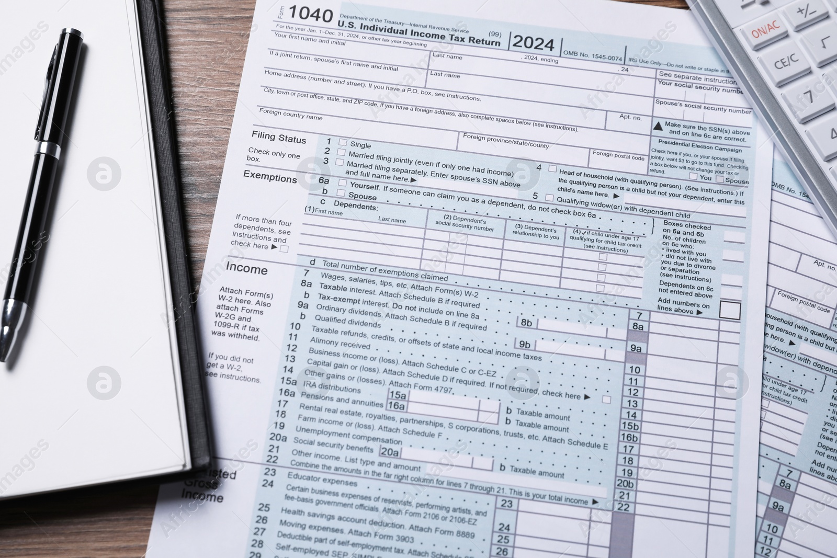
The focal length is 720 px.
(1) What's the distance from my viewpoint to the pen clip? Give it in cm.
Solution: It's 30.2cm away.
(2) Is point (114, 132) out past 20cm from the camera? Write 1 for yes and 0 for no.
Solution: 1
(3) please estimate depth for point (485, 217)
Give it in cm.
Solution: The depth is 30.5cm.
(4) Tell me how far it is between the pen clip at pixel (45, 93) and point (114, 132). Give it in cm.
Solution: It's about 3.3cm.
